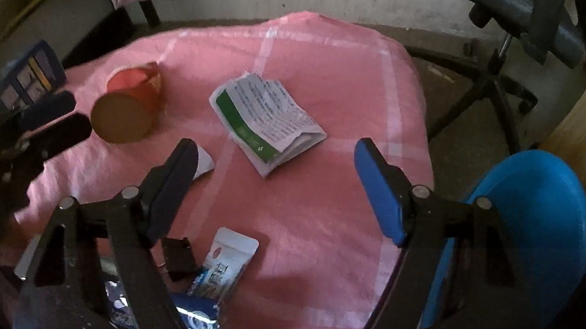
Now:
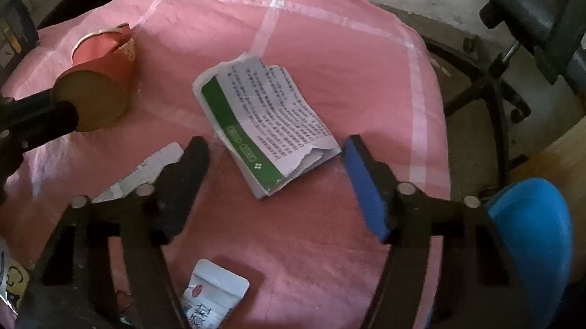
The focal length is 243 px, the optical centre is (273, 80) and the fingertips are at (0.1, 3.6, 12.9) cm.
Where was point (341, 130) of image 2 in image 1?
[326, 121]
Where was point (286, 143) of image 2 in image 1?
[282, 132]
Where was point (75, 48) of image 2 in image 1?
[108, 80]
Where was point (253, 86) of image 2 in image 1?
[255, 96]
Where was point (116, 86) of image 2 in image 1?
[144, 107]
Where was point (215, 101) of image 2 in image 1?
[227, 110]
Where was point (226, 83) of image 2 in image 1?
[234, 94]
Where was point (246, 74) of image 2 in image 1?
[249, 87]
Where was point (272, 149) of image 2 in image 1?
[270, 137]
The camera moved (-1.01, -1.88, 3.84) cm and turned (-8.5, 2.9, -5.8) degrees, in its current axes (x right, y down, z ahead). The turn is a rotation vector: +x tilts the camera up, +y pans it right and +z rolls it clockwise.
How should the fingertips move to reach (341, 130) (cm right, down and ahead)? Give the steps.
In image 1: (326, 121)
Lens distortion: small
Without the rotation = (326, 121) rotated by (8.5, -2.9, 5.8) degrees = (310, 89)
Shift in y = 89 - 130 = -41 px
Pixels from centre = 89 - 80 = 9 px
Depth = (focal length · move down - pixels from centre · move ahead) / shift = (243 · (-1.88) - 9 · 3.84) / (-41) = (-456.84 - 34.56) / (-41) = -491.4 / (-41) = 12.0 cm
Right of the camera ≈ 3.5 cm
Down from the camera ≈ 2.6 cm
Offset = (right, down, depth) - fingertips = (3.5, 2.6, 12.0) - (0.1, 3.6, 12.9) = (3.4, -1.0, -0.9) cm
Between the fingers? maybe
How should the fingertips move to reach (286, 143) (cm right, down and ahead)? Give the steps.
In image 1: (282, 132)
Lens distortion: small
Without the rotation = (282, 132) rotated by (8.5, -2.9, 5.8) degrees = (266, 95)
Shift in y = 95 - 143 = -48 px
Pixels from centre = 95 - 80 = 15 px
Depth = (focal length · move down - pixels from centre · move ahead) / shift = (243 · (-1.88) - 15 · 3.84) / (-48) = (-456.84 - 57.6) / (-48) = -514.44 / (-48) = 10.7 cm
Right of the camera = (x - centre x) · depth / focal length = (286 - 273) · 10.7 / 243 = 0.6 cm
Down from the camera = (y - centre y) · depth / focal length = (143 - 80) · 10.7 / 243 = 2.8 cm
Offset = (right, down, depth) - fingertips = (0.6, 2.8, 10.7) - (0.1, 3.6, 12.9) = (0.5, -0.8, -2.2) cm
Between the fingers? maybe
